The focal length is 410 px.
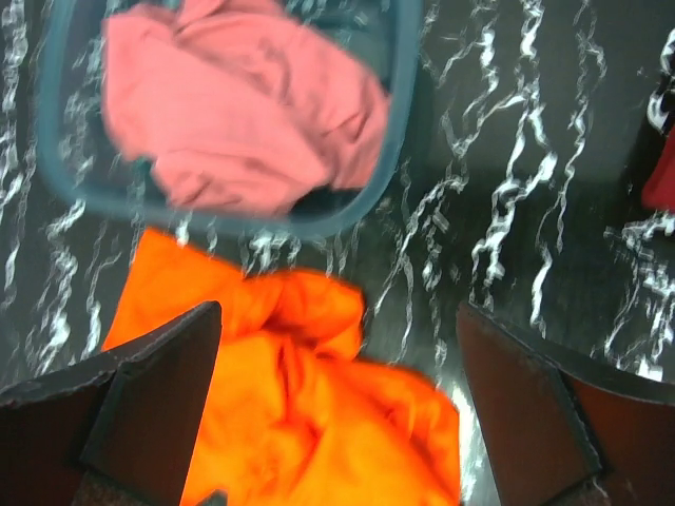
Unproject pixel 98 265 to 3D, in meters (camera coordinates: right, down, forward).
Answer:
(-0.281, 0.009, 0.474)

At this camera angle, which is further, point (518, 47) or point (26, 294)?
point (26, 294)

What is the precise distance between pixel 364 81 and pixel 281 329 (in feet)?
0.778

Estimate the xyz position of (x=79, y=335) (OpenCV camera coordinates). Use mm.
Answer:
(-308, 92, 481)

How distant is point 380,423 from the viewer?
0.343 m

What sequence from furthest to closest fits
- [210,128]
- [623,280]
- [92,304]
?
1. [92,304]
2. [210,128]
3. [623,280]

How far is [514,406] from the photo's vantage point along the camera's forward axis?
10.1cm

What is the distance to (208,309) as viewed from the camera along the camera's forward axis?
0.137m

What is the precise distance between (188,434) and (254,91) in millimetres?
322

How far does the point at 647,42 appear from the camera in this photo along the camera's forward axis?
1.061 feet

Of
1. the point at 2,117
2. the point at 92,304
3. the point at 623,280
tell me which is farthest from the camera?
the point at 2,117

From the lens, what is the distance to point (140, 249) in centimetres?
45.5

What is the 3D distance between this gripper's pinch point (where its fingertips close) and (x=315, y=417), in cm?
22.9

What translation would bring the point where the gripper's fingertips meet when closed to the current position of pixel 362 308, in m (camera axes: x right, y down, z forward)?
(0.020, 0.027, 0.228)

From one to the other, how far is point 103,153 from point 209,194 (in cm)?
20.2

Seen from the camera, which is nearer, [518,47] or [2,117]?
[518,47]

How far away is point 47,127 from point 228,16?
279 millimetres

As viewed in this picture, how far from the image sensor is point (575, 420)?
0.075 m

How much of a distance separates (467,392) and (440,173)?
0.637 feet

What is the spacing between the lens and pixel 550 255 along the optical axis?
1.121ft

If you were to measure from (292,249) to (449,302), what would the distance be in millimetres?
157

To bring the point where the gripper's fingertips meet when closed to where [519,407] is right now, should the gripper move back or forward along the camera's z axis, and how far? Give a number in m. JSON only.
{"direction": "back", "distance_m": 0.052}

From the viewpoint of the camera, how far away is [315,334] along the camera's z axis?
37.8 cm

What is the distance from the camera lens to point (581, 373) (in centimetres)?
8.2

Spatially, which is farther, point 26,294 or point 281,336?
point 26,294

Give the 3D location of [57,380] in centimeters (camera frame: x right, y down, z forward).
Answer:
(-5.6, 2.4, 8.0)

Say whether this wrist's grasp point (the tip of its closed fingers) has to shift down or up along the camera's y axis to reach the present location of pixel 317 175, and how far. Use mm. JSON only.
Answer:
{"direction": "up", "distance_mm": 87}
